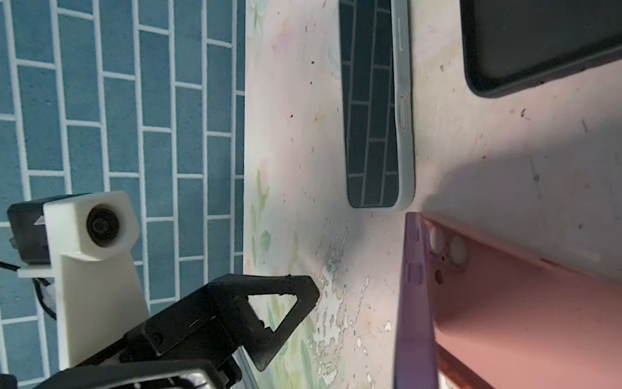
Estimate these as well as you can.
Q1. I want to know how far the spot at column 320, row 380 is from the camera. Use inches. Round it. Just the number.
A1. 14

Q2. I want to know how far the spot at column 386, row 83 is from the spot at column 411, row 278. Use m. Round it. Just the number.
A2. 0.16

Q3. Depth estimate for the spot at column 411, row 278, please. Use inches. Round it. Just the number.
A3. 4

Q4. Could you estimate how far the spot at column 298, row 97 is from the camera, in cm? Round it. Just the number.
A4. 41

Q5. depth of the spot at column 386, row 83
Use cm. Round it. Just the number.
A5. 23

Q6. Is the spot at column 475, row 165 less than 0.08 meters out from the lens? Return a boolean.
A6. false

